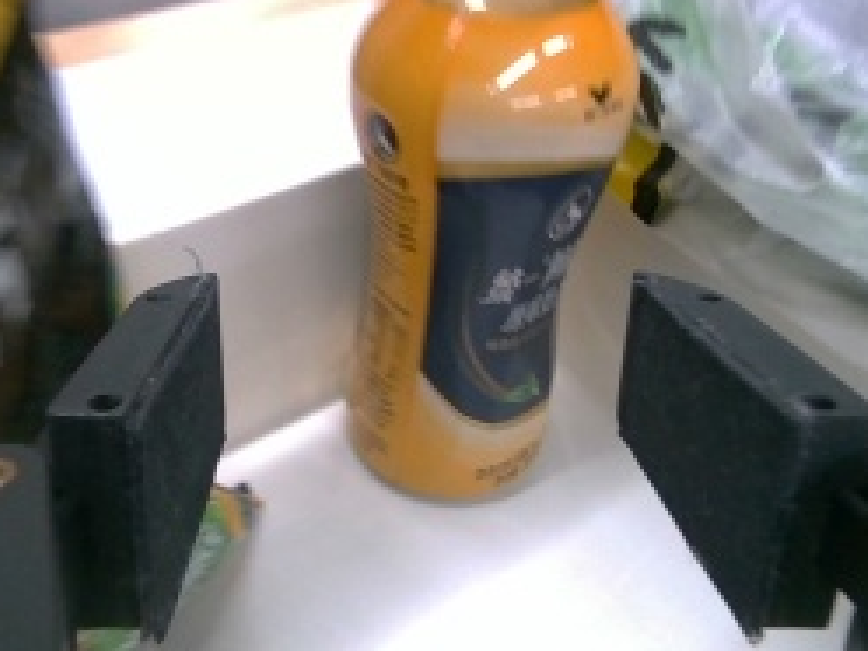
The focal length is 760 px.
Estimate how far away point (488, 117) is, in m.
0.140
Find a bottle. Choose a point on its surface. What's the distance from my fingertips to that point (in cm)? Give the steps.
Where the fingertips would meet: at (411, 335), depth ~ 11.4 cm
Bottle: at (491, 68), depth ~ 14.0 cm
Forward = object depth - fingertip depth = 14.0 - 11.4 = 2.6 cm
Right of the fingertips ~ 1.7 cm
Down from the fingertips ~ -4.8 cm
Distance = sqrt(forward**2 + right**2 + down**2) = sqrt(2.6**2 + 1.7**2 + (-4.8)**2) = 5.7 cm
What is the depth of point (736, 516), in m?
0.079
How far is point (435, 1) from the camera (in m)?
0.146
